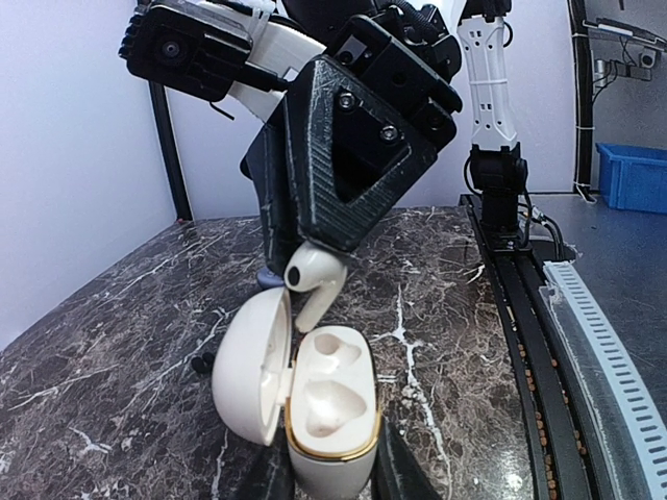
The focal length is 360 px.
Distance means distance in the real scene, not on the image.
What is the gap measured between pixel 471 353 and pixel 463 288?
0.404ft

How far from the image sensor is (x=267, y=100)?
0.157 meters

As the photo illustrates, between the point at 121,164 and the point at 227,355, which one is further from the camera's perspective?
the point at 121,164

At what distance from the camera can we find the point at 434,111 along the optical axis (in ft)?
0.451

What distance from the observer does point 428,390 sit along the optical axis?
284 millimetres

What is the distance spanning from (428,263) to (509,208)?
0.543ft

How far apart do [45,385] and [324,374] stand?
1.442ft

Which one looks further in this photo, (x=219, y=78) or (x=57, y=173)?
(x=57, y=173)

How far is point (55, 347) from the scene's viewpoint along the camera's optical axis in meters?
0.403

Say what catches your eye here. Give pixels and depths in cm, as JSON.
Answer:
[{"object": "white charging case", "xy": [331, 409], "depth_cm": 8.0}, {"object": "earbud", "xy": [314, 279], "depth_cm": 9.5}]

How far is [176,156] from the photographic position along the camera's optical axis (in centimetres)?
89.2

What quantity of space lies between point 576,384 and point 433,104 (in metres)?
0.272

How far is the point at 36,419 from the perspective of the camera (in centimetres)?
27.4

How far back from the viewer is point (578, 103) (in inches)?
23.10

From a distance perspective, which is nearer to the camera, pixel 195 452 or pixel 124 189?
pixel 195 452

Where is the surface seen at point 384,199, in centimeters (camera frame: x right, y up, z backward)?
(2.0, 1.7, -11.7)

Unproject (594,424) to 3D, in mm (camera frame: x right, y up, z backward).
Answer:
(211, -136, -202)

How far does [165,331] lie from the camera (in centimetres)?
42.0
